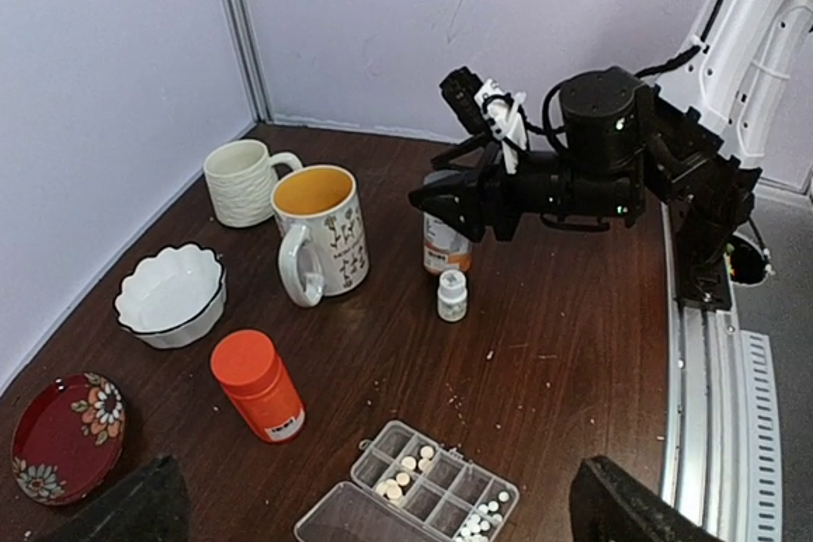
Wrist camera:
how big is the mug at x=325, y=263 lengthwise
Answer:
approx. 13.9 cm
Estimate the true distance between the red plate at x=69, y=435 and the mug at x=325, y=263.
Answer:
approx. 33.7 cm
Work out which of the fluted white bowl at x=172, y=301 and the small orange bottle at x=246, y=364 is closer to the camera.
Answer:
the small orange bottle
